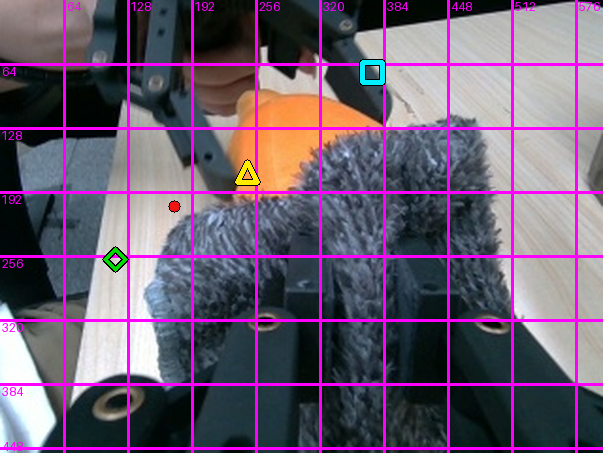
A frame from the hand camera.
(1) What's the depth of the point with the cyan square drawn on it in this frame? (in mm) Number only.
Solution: 162
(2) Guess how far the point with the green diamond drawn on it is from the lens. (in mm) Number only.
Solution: 266
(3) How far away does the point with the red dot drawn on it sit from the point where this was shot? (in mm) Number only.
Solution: 299
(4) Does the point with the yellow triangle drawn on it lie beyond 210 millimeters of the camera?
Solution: No.
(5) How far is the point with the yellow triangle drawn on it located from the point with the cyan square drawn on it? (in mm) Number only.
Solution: 70
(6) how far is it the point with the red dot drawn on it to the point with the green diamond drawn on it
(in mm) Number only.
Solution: 56
